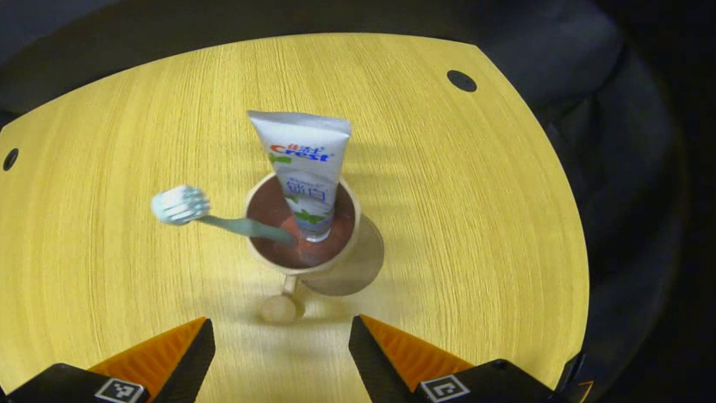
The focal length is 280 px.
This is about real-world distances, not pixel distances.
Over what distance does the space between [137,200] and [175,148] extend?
83 mm

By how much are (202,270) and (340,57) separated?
14.63 inches

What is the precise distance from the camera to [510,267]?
0.942 ft

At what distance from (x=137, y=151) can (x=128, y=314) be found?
0.224 meters

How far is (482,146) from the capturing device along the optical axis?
1.113ft

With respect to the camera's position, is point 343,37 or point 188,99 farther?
point 343,37

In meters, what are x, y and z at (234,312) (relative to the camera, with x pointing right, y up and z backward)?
(-0.109, -0.118, -0.218)

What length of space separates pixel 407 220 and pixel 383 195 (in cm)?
3.8

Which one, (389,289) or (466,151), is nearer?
(389,289)

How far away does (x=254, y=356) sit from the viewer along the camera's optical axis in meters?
0.208

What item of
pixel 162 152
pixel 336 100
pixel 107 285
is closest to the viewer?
pixel 107 285

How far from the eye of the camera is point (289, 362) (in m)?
0.213

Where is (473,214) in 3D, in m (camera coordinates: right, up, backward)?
(0.135, -0.015, -0.299)

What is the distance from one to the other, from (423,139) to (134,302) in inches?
15.25

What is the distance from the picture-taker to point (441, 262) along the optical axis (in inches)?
10.73

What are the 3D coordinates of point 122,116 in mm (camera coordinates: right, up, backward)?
(-321, 150, -268)

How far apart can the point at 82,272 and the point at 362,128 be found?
390 mm

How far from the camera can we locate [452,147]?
0.327 meters

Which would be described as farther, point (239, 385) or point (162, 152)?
point (162, 152)

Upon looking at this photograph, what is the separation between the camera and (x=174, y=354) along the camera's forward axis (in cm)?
8.3

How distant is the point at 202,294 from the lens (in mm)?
216

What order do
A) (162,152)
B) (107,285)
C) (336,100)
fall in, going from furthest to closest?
(336,100) > (162,152) > (107,285)

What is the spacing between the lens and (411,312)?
0.250 meters
